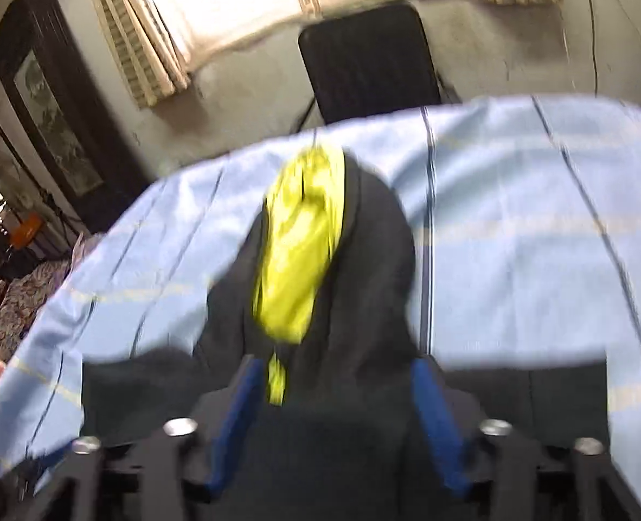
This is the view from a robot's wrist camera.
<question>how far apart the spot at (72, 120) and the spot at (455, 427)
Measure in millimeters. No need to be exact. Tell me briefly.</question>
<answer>1824 millimeters or so.</answer>
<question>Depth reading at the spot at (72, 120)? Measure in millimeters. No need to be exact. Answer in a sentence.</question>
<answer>The camera is 1183 millimeters from the spot at (72, 120).</answer>
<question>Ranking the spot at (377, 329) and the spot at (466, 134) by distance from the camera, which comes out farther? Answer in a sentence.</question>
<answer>The spot at (466, 134) is further away.</answer>
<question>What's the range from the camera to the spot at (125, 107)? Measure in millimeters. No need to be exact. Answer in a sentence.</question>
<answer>It's roughly 1313 millimeters from the lens.</answer>
